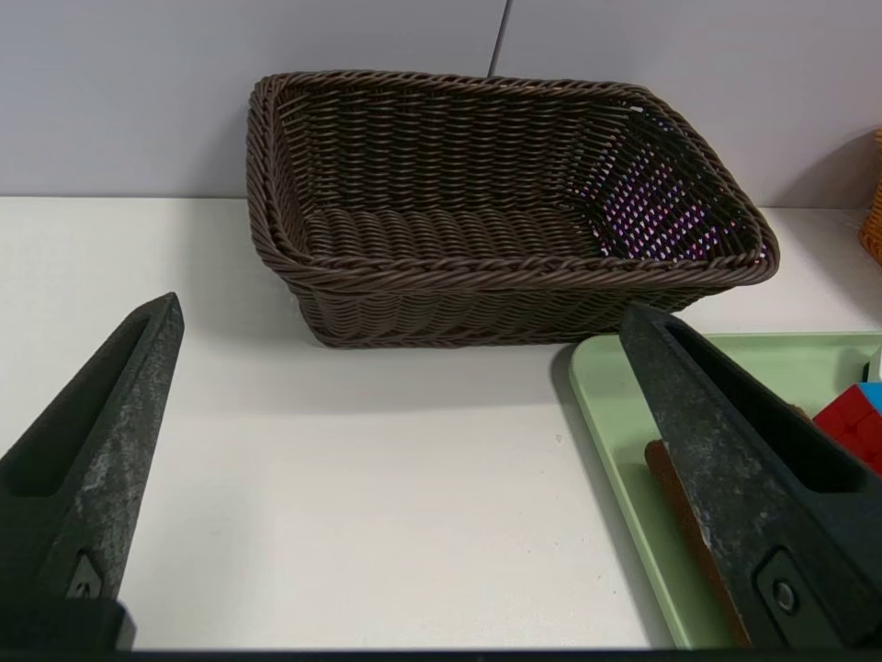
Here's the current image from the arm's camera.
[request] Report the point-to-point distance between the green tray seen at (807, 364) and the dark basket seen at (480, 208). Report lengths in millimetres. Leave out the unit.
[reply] 255
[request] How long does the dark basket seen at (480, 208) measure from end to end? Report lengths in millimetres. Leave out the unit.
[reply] 296
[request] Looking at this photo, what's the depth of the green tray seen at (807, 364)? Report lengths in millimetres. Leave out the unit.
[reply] 407
